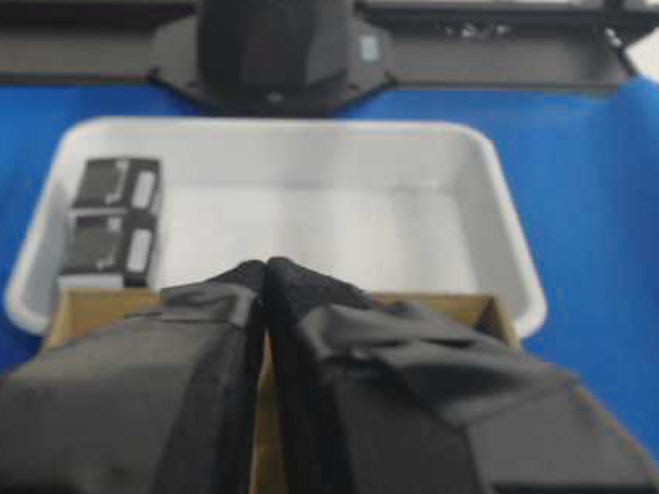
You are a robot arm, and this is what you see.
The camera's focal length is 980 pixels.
<question>Tell me how far into the scene the white tray at (x=505, y=247) sits, measured from the camera. Answer in cm.</question>
<answer>61.0</answer>
<question>Please compare pixel (x=585, y=220) and pixel (x=495, y=325) and say which is nearer to the camera.</question>
<answer>pixel (x=495, y=325)</answer>
<question>Could you estimate how far pixel (x=173, y=5) is from the camera (cm)?</question>
<answer>90.4</answer>
<question>Quick one: depth of pixel (x=582, y=136) (cm)?</question>
<answer>78.9</answer>
<question>Based on this photo, what's the distance between pixel (x=257, y=71) and the white tray at (x=505, y=247) (cm)?</question>
<answer>25.7</answer>
